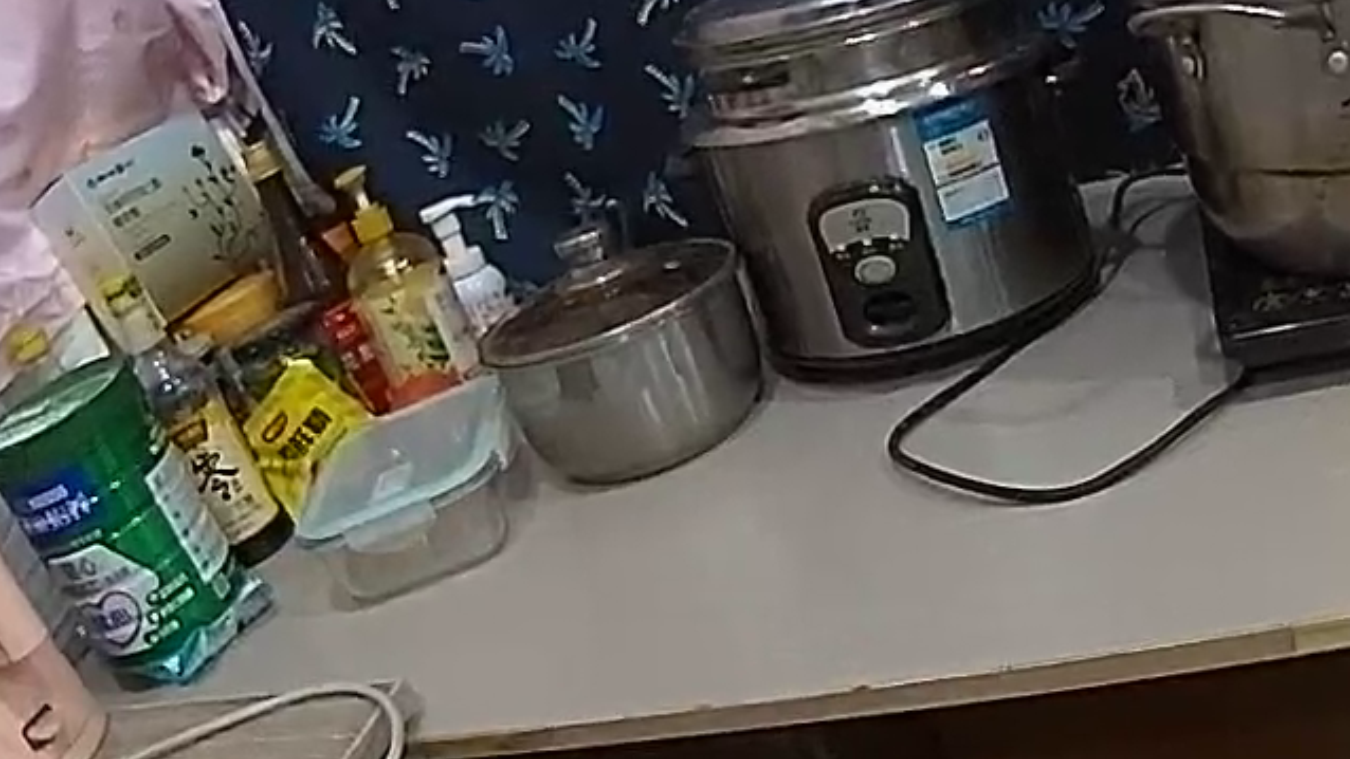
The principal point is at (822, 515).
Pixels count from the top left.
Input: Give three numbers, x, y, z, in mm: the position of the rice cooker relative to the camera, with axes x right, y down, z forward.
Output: 27, -247, 776
